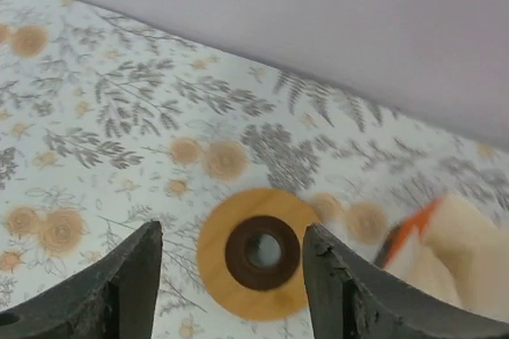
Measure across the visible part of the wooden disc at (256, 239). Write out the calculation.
Physical span ≈ 11.8 cm
Endpoints: (246, 318), (264, 188)
Apparent span = √((264 − 246)² + (318 − 188)²) = 131 px
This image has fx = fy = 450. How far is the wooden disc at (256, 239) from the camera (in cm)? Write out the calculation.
Distance from the camera = focal length × physical span ÷ apparent span = 450 × 11.8 ÷ 131 = 40.5 cm
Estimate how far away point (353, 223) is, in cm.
42.7
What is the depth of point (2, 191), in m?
0.449
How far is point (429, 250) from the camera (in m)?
0.292
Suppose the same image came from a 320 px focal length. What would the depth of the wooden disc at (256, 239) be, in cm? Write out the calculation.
Distance from the camera = focal length × physical span ÷ apparent span = 320 × 11.8 ÷ 131 = 28.8 cm
